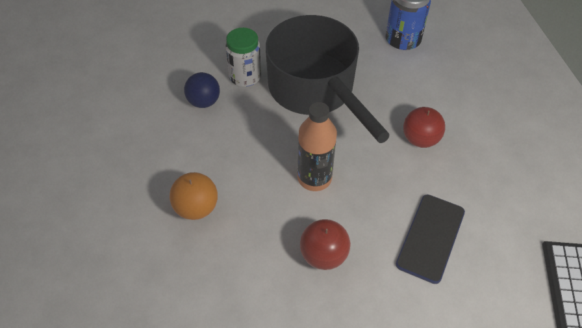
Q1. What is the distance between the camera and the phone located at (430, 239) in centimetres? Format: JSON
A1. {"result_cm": 97.2}

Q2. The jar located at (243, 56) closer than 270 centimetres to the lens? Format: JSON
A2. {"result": true}

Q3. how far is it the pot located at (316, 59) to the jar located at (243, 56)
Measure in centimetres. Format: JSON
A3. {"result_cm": 17.6}

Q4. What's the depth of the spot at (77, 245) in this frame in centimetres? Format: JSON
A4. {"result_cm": 97.1}

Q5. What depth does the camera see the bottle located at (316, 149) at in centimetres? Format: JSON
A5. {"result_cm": 93.9}

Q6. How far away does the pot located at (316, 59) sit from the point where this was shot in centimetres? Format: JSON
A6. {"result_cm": 121.3}

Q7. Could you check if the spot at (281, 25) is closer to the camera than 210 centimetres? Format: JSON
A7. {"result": true}

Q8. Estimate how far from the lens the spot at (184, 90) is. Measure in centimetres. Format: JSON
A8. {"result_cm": 111.0}

